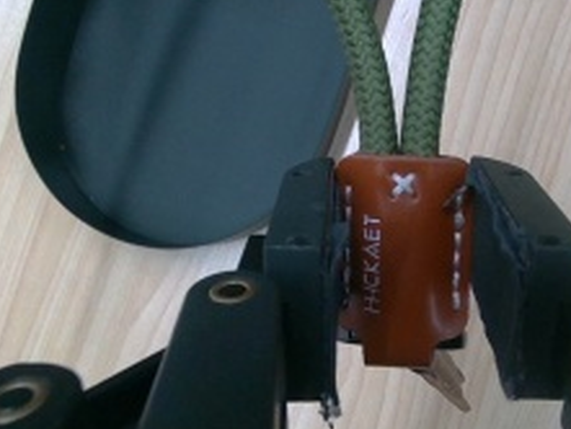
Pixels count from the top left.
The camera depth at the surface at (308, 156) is 28.3 cm.
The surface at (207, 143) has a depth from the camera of 29.5 cm.
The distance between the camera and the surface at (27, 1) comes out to 31.9 cm.
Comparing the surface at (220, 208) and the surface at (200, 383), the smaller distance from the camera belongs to the surface at (200, 383).
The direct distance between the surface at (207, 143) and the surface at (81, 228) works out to 8.0 cm.
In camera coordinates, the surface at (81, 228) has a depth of 30.9 cm.
